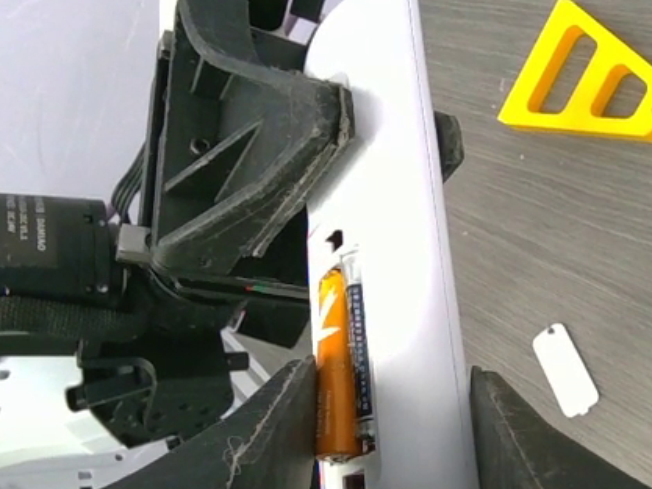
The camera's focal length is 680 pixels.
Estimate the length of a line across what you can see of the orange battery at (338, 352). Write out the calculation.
Physical size ≈ 4.3 cm
Endpoints: (337, 267), (340, 460)
Apparent size = √((340 − 337)² + (460 − 267)²) = 193 px
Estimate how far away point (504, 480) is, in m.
0.10
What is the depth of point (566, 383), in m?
0.44
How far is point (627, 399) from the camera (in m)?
0.42
